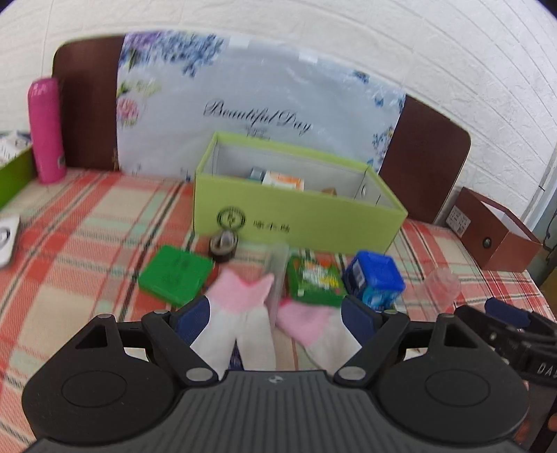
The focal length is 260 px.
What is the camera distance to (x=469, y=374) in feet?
0.150

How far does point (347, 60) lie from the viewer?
349 mm

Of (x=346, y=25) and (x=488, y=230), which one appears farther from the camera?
(x=488, y=230)

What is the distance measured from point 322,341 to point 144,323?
20.2 cm

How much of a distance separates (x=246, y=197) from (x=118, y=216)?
0.187 meters

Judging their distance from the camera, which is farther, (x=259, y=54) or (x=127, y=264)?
(x=259, y=54)

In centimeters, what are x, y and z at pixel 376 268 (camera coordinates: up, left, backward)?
(-3.6, -11.4, -27.2)

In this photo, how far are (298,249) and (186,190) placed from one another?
0.680ft

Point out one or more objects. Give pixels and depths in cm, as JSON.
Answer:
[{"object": "pink-and-white socks", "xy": [244, 296], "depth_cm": 24.8}, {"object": "plaid bed", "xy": [87, 227], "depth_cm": 28.2}]

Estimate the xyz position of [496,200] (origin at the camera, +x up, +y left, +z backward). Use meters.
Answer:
(0.105, -0.658, -0.553)

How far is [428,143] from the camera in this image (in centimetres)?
42.3

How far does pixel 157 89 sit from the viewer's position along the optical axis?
13.00 inches

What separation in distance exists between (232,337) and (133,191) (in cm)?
29.7

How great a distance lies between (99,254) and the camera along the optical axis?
0.845 ft

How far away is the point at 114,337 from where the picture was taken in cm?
7.6

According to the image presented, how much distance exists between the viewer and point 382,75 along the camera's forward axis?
14.31 inches

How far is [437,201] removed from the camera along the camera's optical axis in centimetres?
51.0

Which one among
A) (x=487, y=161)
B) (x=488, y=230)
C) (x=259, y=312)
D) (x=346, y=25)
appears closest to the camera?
(x=259, y=312)
